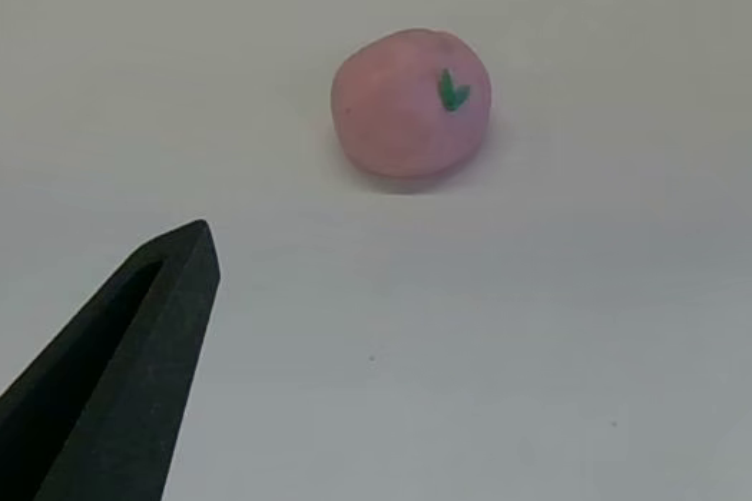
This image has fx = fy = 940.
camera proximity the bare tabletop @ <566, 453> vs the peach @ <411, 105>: The bare tabletop.
